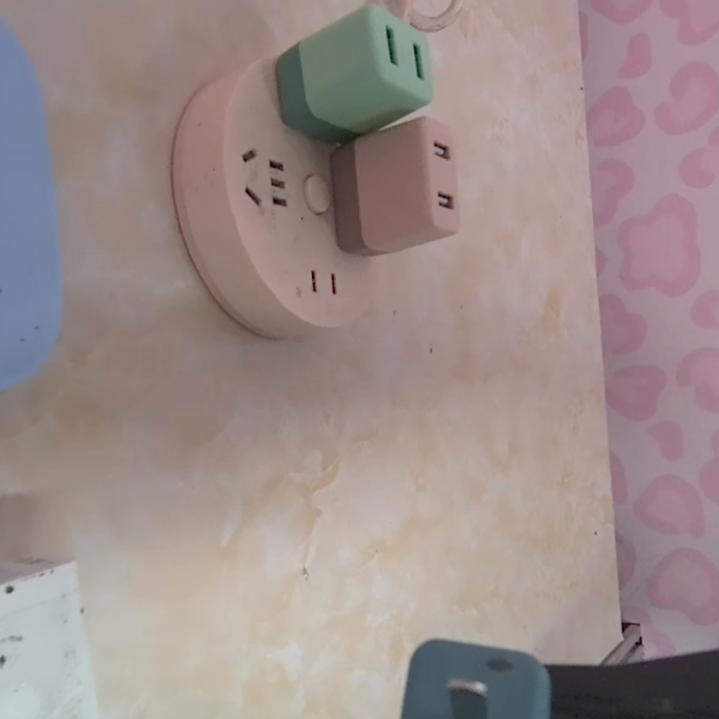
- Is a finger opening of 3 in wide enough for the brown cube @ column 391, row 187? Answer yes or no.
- yes
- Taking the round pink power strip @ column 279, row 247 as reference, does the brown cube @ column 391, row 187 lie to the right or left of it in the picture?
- right
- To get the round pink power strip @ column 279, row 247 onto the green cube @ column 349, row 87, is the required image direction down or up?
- up
